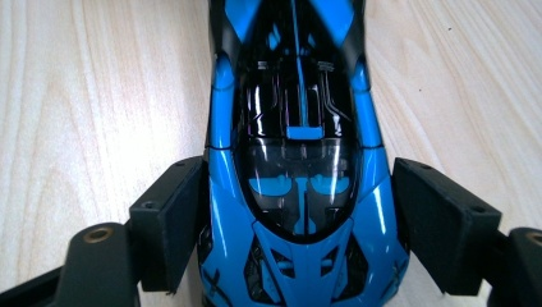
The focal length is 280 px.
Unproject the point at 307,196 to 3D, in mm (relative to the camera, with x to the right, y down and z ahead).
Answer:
(10, 12, 77)

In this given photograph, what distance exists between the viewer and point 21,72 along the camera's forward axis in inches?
4.70

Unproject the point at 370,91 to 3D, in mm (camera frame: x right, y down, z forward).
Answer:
(33, -20, 91)

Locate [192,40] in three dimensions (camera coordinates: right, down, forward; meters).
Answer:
(-0.039, -0.056, 0.138)

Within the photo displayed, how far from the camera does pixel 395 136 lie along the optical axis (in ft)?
0.436

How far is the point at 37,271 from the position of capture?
0.093 metres

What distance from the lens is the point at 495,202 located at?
0.127 m

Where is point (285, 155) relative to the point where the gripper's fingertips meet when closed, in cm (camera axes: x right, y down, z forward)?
(-0.5, -0.6, -3.2)

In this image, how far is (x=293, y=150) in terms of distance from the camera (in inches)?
3.18

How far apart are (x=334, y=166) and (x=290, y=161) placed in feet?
0.042

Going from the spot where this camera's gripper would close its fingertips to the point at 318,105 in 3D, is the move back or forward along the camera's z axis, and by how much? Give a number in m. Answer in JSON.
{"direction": "back", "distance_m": 0.027}

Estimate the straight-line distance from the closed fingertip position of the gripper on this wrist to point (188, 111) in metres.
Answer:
0.053

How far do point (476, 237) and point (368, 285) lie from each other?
28 mm

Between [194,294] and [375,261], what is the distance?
0.063 m

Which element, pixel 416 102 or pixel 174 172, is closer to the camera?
pixel 174 172

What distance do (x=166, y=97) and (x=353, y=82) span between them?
8.1 cm

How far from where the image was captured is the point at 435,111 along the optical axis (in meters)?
0.142

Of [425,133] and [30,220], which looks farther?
[425,133]

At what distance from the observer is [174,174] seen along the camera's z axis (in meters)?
0.076

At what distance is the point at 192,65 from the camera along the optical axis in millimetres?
132

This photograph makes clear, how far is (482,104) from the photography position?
0.485 feet

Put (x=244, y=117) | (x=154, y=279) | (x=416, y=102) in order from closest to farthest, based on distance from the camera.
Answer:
(x=154, y=279) < (x=244, y=117) < (x=416, y=102)

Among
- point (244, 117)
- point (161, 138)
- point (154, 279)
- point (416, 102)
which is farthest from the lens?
point (416, 102)

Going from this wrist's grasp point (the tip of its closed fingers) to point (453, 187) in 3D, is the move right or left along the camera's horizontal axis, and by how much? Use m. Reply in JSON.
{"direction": "right", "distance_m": 0.037}

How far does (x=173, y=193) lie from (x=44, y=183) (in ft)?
0.239

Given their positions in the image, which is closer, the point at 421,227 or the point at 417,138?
the point at 421,227
